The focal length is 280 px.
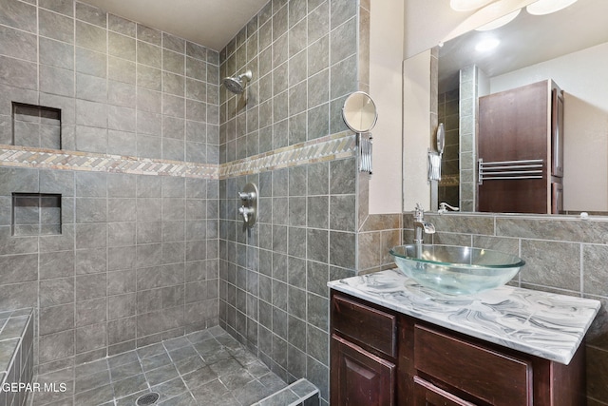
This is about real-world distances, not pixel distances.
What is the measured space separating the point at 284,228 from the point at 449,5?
61.9 inches

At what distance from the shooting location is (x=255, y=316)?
86.9 inches

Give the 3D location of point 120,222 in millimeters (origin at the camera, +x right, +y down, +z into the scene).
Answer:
(-1507, 156, 2281)

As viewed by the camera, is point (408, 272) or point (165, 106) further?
point (165, 106)

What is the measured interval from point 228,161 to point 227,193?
31 cm

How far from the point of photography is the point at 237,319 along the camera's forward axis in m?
2.44

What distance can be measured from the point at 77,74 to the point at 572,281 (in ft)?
10.5

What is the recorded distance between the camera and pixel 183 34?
250 centimetres

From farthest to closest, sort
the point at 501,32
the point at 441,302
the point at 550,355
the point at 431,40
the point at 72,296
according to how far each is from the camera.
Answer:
the point at 72,296, the point at 431,40, the point at 501,32, the point at 441,302, the point at 550,355

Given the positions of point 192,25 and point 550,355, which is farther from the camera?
point 192,25

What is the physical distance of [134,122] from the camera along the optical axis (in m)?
2.35

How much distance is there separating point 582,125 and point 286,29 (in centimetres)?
170

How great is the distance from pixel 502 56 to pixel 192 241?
2.60 meters

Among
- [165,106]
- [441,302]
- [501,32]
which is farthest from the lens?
[165,106]

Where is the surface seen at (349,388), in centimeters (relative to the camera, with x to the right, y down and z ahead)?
(19, 76, 115)

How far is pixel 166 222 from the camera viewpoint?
98.0 inches

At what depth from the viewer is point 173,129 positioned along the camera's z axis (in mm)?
2541

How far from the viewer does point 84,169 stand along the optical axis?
2137mm

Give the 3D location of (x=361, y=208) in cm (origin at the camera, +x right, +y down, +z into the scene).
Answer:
(30, 3, 144)

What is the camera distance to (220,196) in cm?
277

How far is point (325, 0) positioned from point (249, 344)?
8.15 ft

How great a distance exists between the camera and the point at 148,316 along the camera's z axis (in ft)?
7.84

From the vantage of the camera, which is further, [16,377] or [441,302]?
[16,377]
